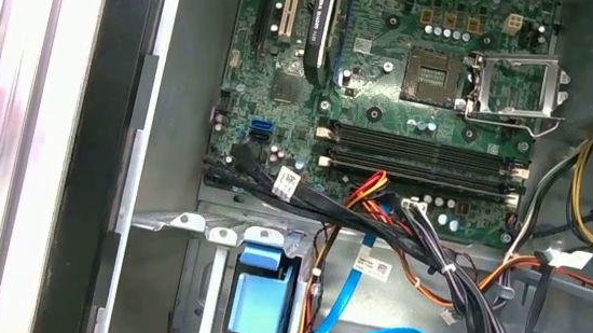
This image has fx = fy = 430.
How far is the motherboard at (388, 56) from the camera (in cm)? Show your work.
True span ≈ 24.7 cm
Edges: (238, 21), (561, 98)
Span in pixels = √((561 - 238)² + (98 - 21)²) = 332 px
Distance from the camera = focal length · true span / span in pixels = 430 · 24.7 / 332 = 32.0 cm
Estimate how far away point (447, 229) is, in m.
0.328
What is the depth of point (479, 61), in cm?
32.7
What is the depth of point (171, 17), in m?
0.180
